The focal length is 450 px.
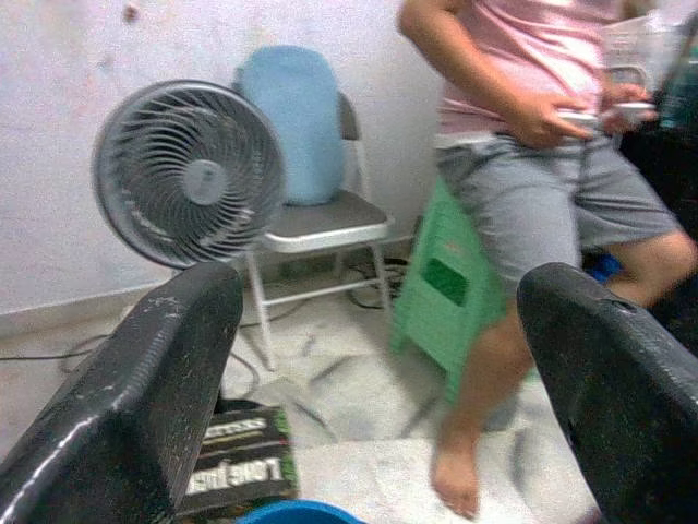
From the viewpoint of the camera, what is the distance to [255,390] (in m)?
1.169

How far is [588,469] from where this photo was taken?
0.075 meters

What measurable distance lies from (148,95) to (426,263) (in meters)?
0.779

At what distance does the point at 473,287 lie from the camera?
1009 mm

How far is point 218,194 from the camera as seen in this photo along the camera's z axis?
2.102 feet

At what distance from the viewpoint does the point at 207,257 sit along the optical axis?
66.3cm

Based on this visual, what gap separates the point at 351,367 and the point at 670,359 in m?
1.247

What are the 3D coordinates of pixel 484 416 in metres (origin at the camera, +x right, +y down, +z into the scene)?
(0.280, 0.321, 0.932)

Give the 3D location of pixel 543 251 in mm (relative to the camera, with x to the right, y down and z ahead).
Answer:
(341, -21, 787)

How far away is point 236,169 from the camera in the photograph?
2.137ft

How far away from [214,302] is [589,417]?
0.226ft

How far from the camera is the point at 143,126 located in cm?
57.0

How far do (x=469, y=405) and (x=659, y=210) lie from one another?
0.582m

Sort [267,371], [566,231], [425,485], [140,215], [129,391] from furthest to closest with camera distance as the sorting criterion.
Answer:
1. [267,371]
2. [425,485]
3. [566,231]
4. [140,215]
5. [129,391]

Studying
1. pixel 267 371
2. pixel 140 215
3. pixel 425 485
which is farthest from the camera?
pixel 267 371

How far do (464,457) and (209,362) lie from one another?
100.8 cm

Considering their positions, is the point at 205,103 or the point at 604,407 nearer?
the point at 604,407

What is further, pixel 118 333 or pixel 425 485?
pixel 425 485

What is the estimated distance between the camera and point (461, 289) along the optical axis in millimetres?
1065

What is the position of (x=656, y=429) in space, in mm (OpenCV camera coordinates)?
(41, 23, 60)

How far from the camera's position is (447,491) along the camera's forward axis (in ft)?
3.101

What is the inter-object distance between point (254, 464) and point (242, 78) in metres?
0.961

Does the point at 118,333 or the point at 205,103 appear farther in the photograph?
the point at 205,103
